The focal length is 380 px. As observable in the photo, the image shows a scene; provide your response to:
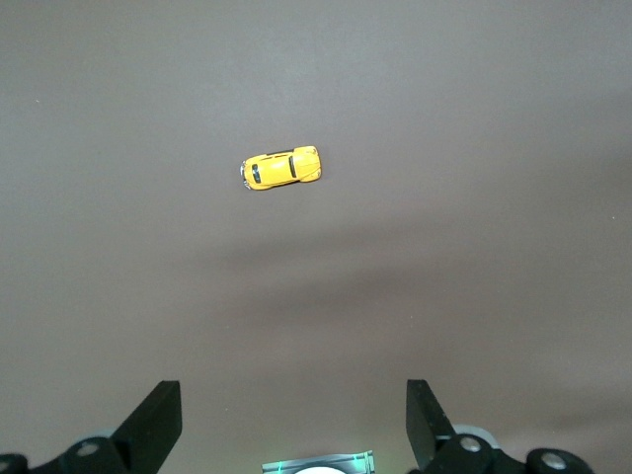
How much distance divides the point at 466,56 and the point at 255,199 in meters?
0.351

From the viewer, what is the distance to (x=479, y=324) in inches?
23.89

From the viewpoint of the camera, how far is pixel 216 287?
1.913ft

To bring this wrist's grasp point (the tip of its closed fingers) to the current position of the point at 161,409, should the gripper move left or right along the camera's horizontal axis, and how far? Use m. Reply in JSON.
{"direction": "left", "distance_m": 0.044}

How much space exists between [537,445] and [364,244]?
1.577 feet

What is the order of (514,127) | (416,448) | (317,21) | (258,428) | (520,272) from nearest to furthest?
(416,448) → (317,21) → (514,127) → (520,272) → (258,428)

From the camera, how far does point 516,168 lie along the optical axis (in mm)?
551

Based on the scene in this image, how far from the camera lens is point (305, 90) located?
0.521m

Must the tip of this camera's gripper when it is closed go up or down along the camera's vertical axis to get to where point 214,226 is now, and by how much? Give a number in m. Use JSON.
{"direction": "up", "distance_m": 0.084}

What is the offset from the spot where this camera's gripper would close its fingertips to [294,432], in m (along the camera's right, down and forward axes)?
(-0.031, 0.261, 0.482)

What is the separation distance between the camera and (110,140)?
0.529 m

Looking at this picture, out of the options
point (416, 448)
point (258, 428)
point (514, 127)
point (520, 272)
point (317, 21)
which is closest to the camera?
point (416, 448)

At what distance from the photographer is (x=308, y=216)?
0.561 metres

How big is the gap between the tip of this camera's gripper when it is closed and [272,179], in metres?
0.386

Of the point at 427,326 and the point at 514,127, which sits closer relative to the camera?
the point at 514,127

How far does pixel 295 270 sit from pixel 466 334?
0.293 meters

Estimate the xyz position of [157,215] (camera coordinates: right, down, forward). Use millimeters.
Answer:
(-235, -37, 555)

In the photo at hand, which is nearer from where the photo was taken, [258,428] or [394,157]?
[394,157]

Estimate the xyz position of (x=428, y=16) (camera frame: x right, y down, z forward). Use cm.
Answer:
(14.4, -29.7, 50.2)

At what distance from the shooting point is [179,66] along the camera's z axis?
50.9cm

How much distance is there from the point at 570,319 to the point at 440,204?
0.291 m

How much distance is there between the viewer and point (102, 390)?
62.0 cm

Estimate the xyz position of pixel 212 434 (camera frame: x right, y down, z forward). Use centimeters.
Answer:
(-18.0, 32.6, 64.4)

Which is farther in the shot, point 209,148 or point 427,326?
point 427,326

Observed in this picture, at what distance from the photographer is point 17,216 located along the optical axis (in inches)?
21.68

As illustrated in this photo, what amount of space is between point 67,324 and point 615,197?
33.73 inches

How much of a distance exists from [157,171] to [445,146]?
41.1 cm
